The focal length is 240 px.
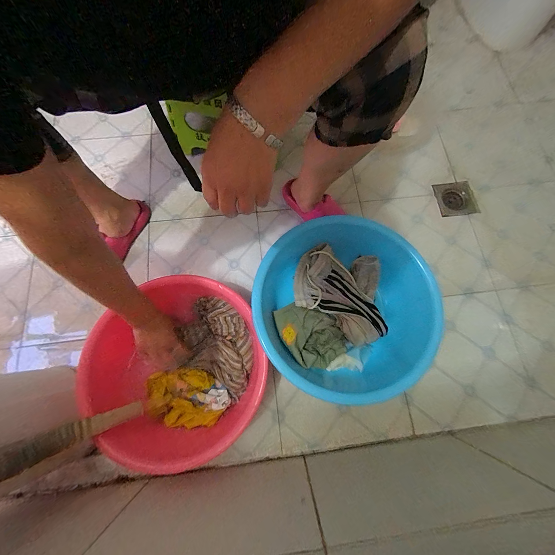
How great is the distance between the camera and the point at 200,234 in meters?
0.663

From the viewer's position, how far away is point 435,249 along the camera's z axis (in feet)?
2.179

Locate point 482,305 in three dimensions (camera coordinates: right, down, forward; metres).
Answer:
(0.530, 0.072, 0.623)

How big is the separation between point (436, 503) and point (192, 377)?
1.673ft

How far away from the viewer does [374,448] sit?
522mm

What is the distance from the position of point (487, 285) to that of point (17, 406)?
3.438 ft

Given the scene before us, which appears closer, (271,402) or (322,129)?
(322,129)

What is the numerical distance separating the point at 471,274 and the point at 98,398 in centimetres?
90.4

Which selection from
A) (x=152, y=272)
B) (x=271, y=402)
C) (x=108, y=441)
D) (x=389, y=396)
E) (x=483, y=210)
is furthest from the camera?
(x=483, y=210)

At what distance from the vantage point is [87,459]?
1.702ft

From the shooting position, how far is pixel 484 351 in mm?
589

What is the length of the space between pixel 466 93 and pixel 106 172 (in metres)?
1.167

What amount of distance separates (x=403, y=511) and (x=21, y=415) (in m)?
0.692

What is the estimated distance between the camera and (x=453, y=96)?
82.6 cm

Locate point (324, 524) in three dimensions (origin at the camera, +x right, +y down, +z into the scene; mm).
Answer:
(86, 447, 436)

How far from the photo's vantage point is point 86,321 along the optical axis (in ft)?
1.965

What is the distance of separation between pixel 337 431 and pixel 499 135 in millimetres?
971

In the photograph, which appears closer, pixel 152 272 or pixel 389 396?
pixel 389 396

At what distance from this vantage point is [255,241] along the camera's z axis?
662mm

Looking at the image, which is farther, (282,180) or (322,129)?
(282,180)

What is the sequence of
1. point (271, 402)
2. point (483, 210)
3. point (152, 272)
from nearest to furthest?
point (271, 402) < point (152, 272) < point (483, 210)

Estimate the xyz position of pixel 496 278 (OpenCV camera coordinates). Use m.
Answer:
(0.578, 0.001, 0.636)

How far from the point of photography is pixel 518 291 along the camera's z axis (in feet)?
2.057
